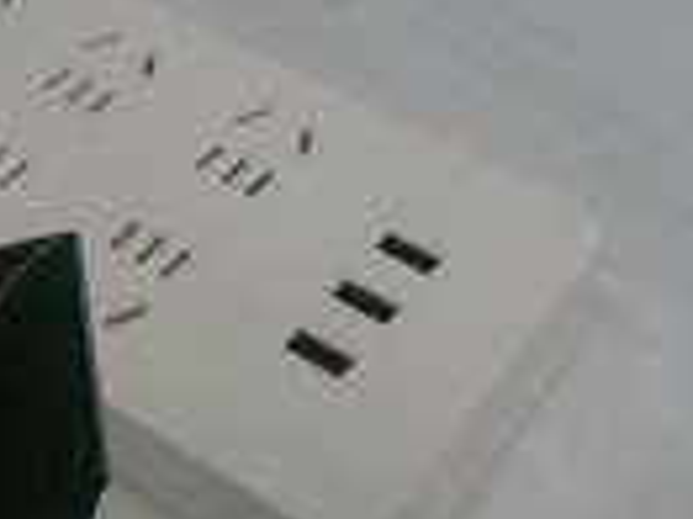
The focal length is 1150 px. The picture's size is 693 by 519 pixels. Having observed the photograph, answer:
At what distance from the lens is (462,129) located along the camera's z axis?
282 mm

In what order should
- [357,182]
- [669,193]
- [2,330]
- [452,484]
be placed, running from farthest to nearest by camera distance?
[669,193], [357,182], [452,484], [2,330]

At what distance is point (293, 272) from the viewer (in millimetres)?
214

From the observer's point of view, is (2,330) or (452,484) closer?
(2,330)

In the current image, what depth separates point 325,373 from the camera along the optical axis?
0.198m

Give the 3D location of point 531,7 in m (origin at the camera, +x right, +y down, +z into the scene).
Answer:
(0.050, -0.067, 0.312)

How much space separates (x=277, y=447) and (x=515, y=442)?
5.5 centimetres

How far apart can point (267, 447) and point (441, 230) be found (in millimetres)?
57

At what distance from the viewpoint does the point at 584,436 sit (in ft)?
0.728

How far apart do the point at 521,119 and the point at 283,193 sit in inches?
3.18

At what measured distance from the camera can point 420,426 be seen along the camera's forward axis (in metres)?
0.190

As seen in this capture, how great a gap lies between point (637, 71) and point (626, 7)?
26 mm

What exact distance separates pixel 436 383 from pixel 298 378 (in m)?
0.024

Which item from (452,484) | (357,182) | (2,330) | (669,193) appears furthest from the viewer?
(669,193)

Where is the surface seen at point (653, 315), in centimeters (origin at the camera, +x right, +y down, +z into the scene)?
(6.6, 1.2, 24.2)

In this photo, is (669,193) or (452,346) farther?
(669,193)

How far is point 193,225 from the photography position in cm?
22.3

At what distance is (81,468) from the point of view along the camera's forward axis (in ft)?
0.375

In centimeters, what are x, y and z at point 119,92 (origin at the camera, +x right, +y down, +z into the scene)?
(-4.7, -3.4, 24.9)

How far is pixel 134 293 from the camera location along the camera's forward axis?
0.212 m

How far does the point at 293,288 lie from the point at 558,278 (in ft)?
0.159

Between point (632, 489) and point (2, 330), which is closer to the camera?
point (2, 330)

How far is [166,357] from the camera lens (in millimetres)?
202
